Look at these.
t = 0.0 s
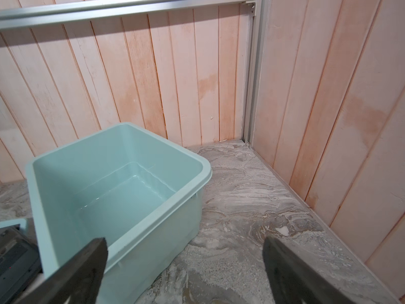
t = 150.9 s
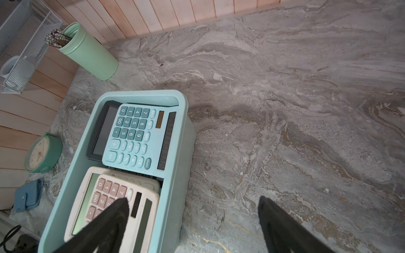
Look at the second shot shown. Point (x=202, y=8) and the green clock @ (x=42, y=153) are 73.4 cm apart.
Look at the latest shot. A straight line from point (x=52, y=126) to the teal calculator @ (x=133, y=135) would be 58.2 cm long.
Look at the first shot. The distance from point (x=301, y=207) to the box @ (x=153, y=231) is 31.5 cm.
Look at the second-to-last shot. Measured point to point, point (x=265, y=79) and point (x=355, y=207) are 34.8 cm apart.
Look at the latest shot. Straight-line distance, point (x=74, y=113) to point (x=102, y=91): 14.4 cm.
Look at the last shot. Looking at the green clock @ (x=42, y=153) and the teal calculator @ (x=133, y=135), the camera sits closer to the teal calculator.
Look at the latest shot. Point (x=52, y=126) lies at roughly 59.5 cm from the camera.
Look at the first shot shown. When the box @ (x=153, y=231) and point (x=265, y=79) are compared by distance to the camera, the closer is the box @ (x=153, y=231).
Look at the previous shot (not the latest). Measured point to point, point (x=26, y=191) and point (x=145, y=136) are 41.2 cm apart.
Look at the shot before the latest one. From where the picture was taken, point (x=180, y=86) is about 50.5 cm away.
